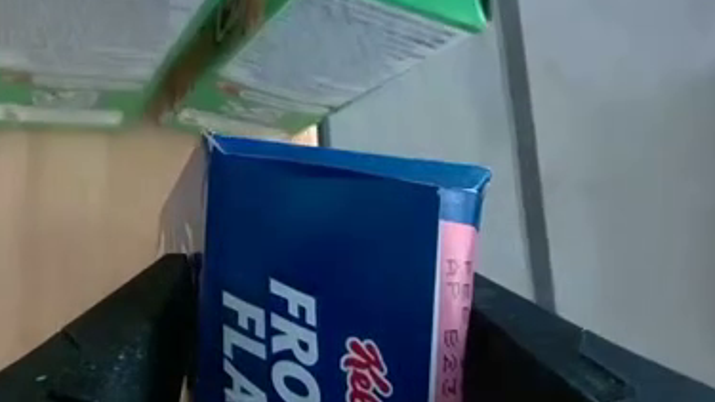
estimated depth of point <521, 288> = 1637 mm
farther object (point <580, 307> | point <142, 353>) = point <580, 307>
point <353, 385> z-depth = 80 mm
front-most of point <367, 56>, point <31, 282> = point <367, 56>
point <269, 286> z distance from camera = 81 mm
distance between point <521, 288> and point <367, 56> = 1567 mm
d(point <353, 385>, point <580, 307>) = 1758 mm
